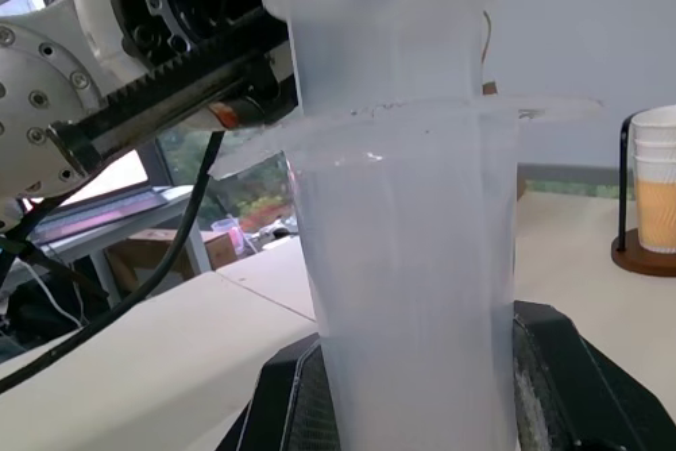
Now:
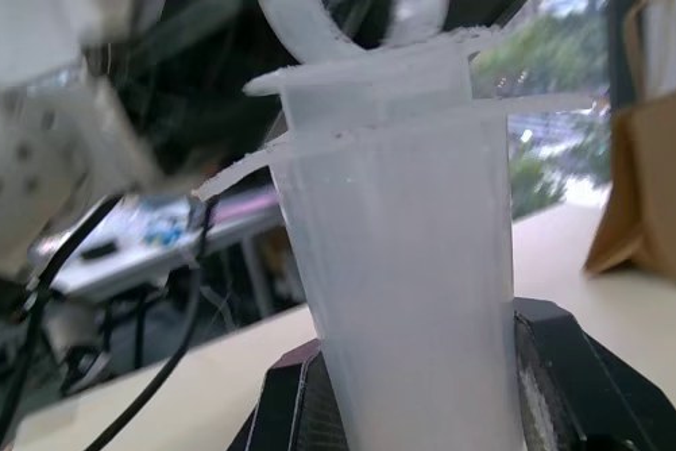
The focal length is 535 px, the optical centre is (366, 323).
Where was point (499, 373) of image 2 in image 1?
moved
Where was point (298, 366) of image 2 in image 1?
on the gripper
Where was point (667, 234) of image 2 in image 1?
hidden
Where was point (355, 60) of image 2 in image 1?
moved
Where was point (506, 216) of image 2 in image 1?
on the gripper
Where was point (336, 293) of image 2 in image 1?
moved
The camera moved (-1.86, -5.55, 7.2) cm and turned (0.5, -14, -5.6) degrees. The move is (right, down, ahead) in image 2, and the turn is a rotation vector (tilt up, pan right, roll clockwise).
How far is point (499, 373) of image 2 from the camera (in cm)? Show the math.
In image 1: it moved, so can't triangulate
Depth by eye ≈ 8.8 cm
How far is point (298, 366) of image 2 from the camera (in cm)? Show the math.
In image 1: it moves with the camera, so can't triangulate
Depth by eye ≈ 8.7 cm
